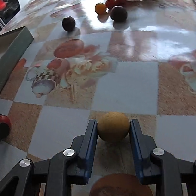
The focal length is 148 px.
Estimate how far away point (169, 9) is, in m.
0.221
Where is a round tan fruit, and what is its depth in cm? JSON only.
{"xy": [113, 130], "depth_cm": 10.7}
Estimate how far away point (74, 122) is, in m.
0.147
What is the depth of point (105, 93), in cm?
15.7
